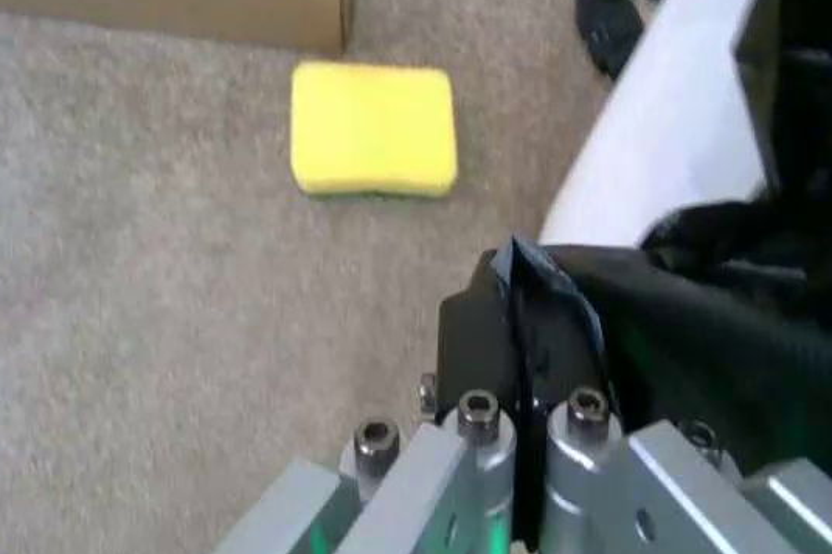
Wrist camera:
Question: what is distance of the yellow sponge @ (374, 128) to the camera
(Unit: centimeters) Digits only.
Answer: 34.9

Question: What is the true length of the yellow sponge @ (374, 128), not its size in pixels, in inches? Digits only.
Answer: 4.5

